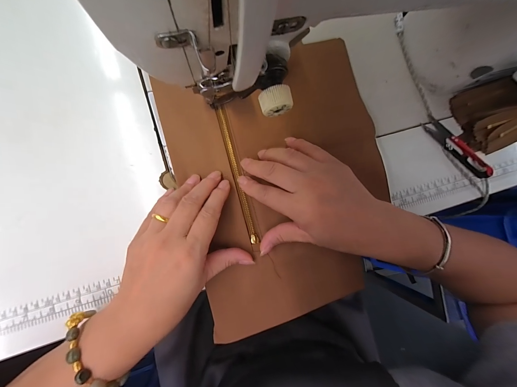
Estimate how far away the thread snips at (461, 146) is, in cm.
28.3
